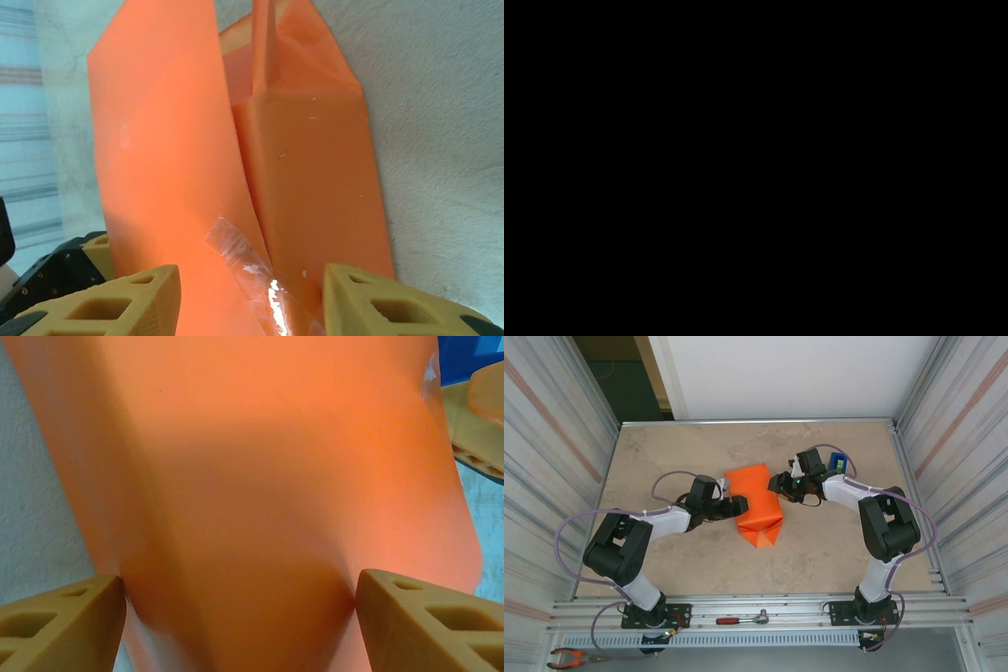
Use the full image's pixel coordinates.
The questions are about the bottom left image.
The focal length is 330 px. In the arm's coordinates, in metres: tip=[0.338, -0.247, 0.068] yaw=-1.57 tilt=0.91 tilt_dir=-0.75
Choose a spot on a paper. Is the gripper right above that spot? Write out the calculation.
Paper: at (247, 433)
Going straight down, the gripper lands at: (237, 586)
Offset right in the image ≈ -0.018 m (as if seen from straight overhead; perspective puts the point's pixel right of the landing spot)
Offset up in the image ≈ 0.036 m
Image right, in the arm's axes = (cos(yaw), sin(yaw)) = (cos(-1.57), sin(-1.57)) = (0.001, -1.000)
Image up, in the arm's axes = (-sin(yaw), cos(yaw)) = (1.000, 0.001)
Move = offset right * image right + offset up * image up = -0.018 * (0.001, -1.000) + 0.036 * (1.000, 0.001) = (0.036, 0.018) m
Target = tip + move = (0.338, -0.247) + (0.036, 0.018) = (0.374, -0.229) m
Length of the move = sqrt(0.036^2 + 0.018^2) = 0.040 m
Lined up (within 0.02 m)? 0.040 >= 0.02, so no
